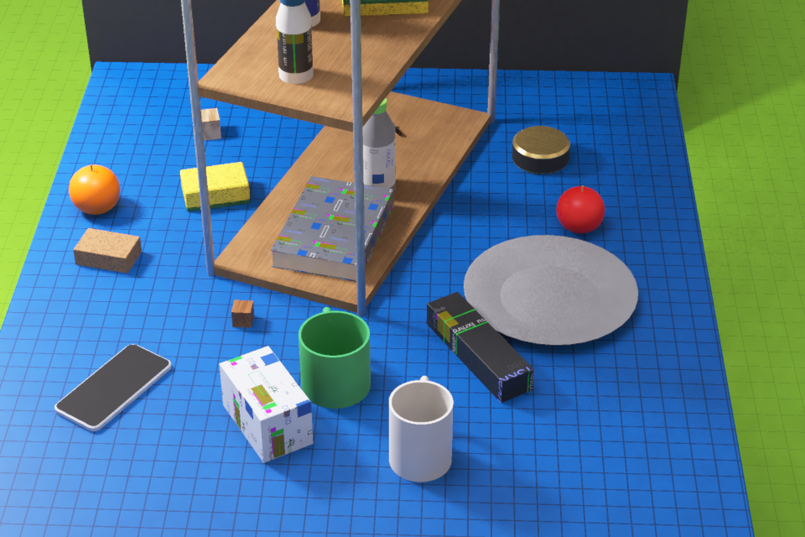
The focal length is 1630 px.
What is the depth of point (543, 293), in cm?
218.0
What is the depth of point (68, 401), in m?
2.008
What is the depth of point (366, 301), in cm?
215.6
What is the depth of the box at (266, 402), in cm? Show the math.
True size ≈ 13.3 cm
Opposite edges: (235, 358), (298, 448)
Size in the image = √((298 - 235)² + (448 - 358)²) = 110 px
Depth = focal length × true size / size in the image = 1630 × 13.3 / 110 = 197.1 cm
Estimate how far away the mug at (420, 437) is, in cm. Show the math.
True size ≈ 12.0 cm
Opposite edges: (420, 377), (420, 481)
Size in the image = 481 - 377 = 104 px
Depth = focal length × true size / size in the image = 1630 × 12.0 / 104 = 188.1 cm
